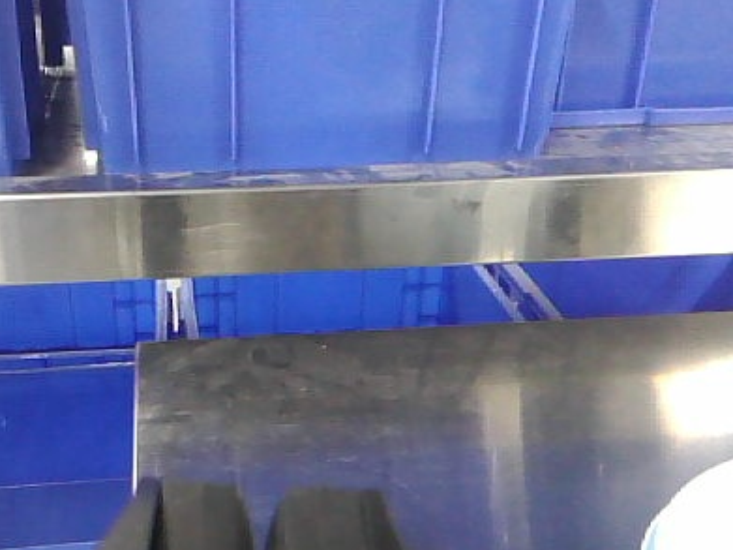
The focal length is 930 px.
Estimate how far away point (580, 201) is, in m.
0.59
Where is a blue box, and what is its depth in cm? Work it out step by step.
Position in the image: (265, 53)
Edge pixels: (77, 54), (561, 54)
Apparent span = 561 - 77 = 484 px
True span: about 31.8 cm
Depth = focal length * true span / apparent span = 930 * 31.8 / 484 = 61.1 cm
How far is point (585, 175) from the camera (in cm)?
58.9
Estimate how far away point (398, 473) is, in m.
0.49
